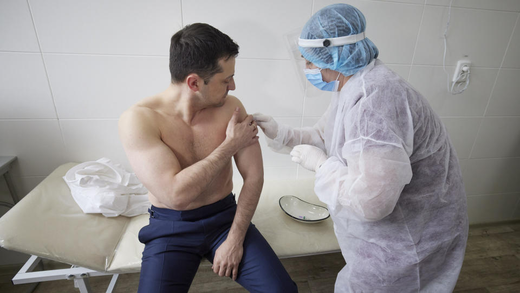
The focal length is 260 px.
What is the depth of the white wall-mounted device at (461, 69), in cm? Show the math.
Edges: (465, 59), (459, 83)
Real span ~ 17.3 cm
Span in the image = sqrt((465 - 459)**2 + (83 - 59)**2) = 25 px
Depth = focal length * real span / span in the image = 260 * 17.3 / 25 = 179.9 cm
